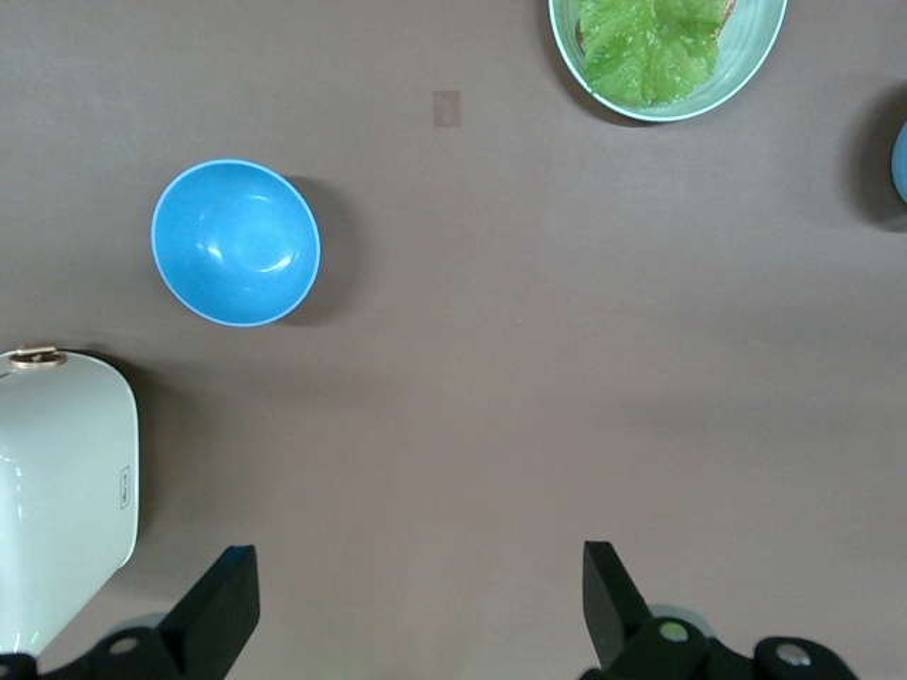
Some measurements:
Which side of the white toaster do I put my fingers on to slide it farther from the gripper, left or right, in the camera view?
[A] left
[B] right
[B] right
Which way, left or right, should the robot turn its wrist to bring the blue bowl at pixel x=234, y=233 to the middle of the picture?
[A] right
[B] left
[B] left
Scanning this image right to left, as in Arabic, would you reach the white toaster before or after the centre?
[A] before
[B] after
[B] after
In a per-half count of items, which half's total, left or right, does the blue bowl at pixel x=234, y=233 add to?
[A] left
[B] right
[A] left
